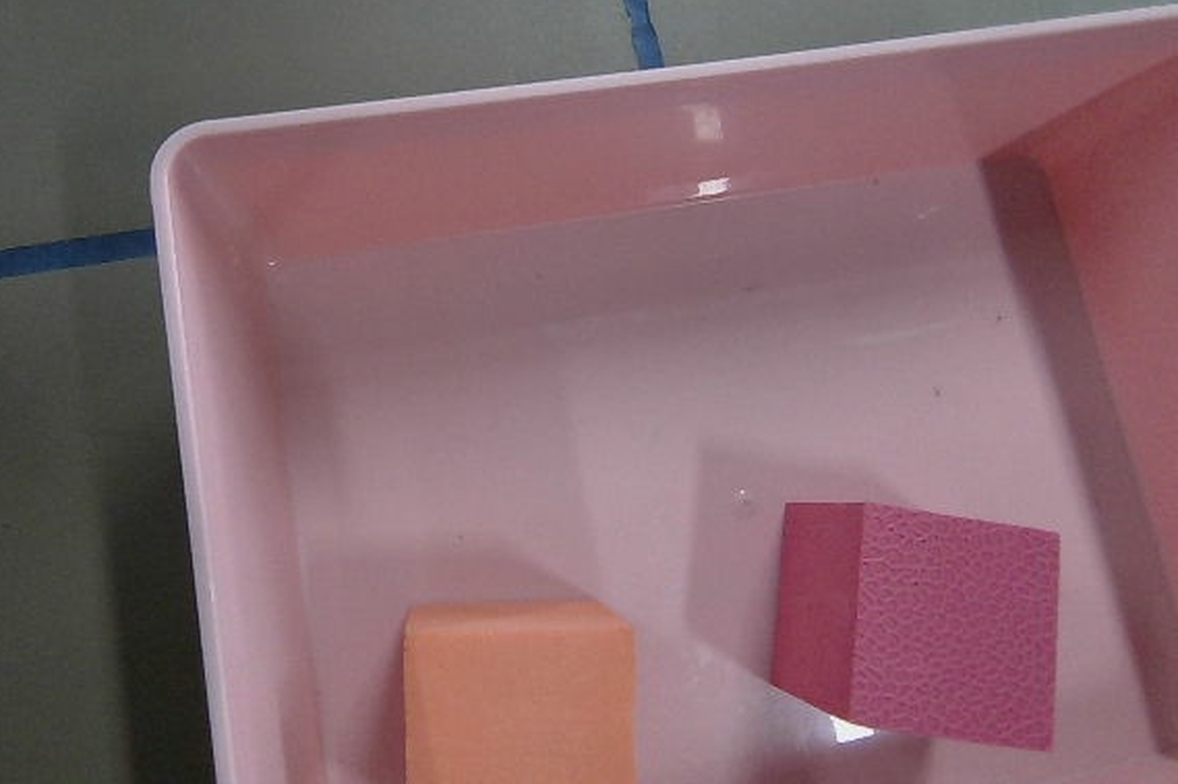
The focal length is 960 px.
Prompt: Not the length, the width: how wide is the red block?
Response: 3 inches

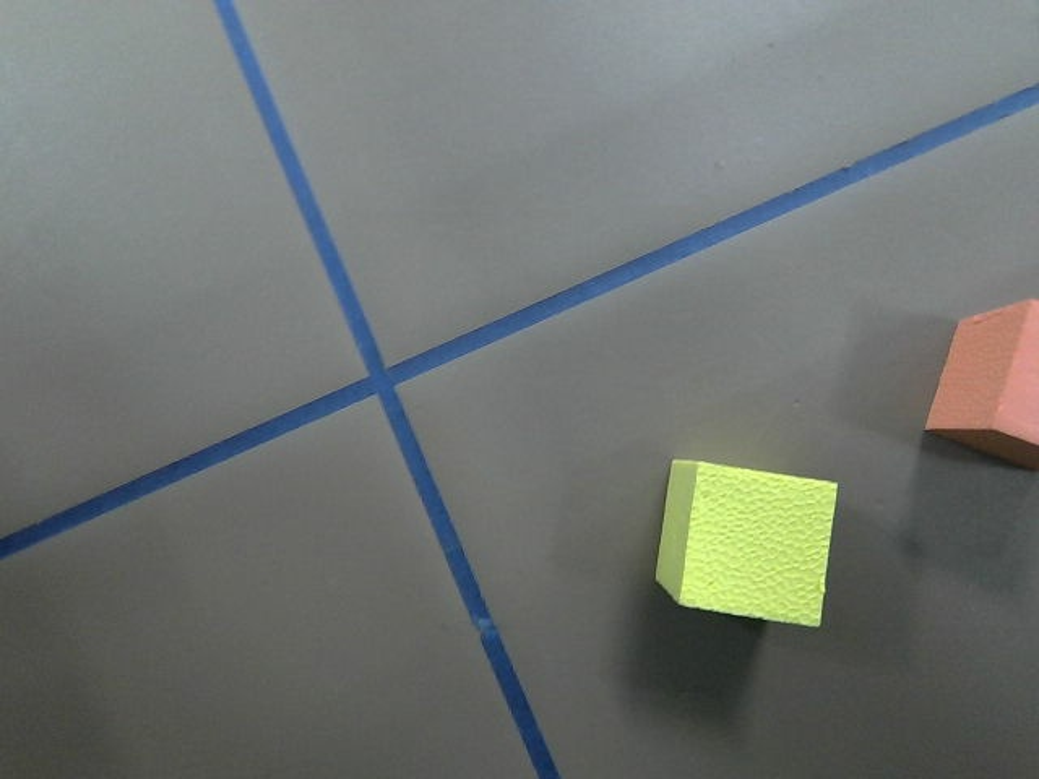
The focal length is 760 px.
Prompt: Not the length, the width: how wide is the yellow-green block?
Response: 3 inches

